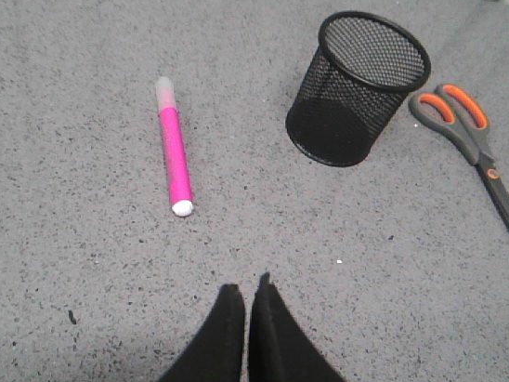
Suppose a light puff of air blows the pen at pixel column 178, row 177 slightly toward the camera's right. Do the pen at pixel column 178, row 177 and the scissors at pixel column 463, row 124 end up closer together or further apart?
Closer together
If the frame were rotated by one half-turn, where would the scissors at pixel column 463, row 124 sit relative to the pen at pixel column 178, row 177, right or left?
Left
